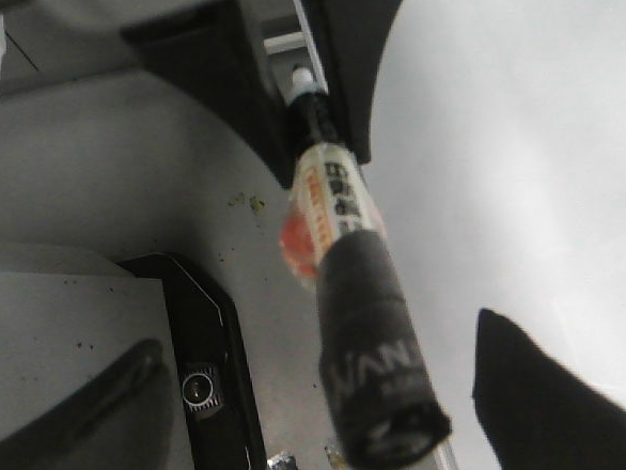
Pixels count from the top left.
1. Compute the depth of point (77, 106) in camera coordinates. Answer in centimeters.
around 119.6 centimeters
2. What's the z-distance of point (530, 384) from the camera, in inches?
around 3.5 inches
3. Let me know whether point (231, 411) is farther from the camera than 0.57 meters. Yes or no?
yes
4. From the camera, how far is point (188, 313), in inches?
around 36.7 inches
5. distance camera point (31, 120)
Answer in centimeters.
around 118.5 centimeters
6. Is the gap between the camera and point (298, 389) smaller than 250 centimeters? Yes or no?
yes
